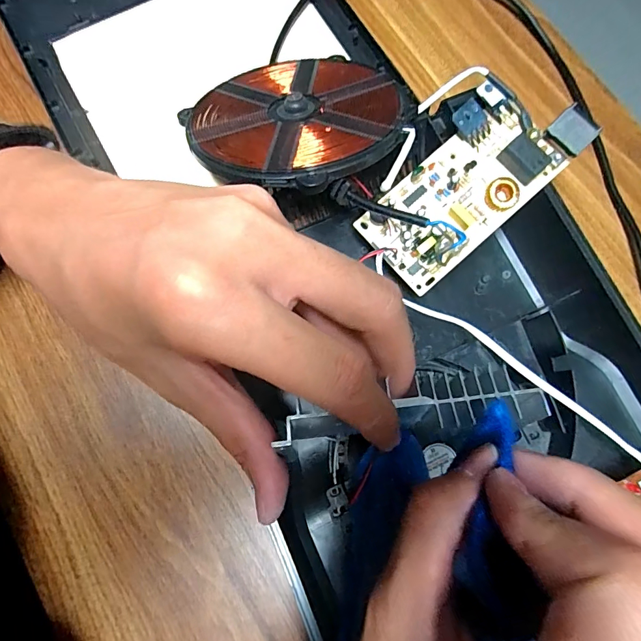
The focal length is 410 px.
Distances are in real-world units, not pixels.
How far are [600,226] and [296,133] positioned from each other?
0.267m

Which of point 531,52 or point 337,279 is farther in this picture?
point 531,52

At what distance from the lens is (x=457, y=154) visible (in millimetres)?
292

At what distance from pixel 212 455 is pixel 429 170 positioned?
258mm

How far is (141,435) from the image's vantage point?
0.295 meters

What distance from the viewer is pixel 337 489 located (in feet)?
0.827

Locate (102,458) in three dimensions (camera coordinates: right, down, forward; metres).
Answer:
(-0.157, 0.099, 0.292)

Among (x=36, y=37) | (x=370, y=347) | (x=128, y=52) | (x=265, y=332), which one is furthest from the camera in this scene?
(x=128, y=52)

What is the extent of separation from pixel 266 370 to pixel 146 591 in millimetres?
254

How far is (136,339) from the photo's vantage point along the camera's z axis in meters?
0.135

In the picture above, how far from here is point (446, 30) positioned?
380mm

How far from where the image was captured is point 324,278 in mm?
123

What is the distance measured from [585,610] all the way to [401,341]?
0.080 metres

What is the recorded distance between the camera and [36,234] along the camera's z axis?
0.480ft

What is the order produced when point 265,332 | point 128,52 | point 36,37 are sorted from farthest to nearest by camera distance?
point 128,52, point 36,37, point 265,332

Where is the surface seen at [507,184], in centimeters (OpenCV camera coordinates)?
(12.8, -9.3, 27.9)

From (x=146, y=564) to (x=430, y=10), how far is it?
52.3 centimetres

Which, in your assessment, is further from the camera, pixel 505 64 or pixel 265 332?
pixel 505 64

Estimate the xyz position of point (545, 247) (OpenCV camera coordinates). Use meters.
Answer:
(0.172, -0.056, 0.309)

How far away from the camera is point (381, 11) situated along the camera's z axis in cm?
38.0

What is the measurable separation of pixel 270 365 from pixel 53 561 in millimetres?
281

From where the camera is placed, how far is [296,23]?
1.214 ft

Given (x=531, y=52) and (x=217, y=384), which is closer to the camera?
(x=217, y=384)
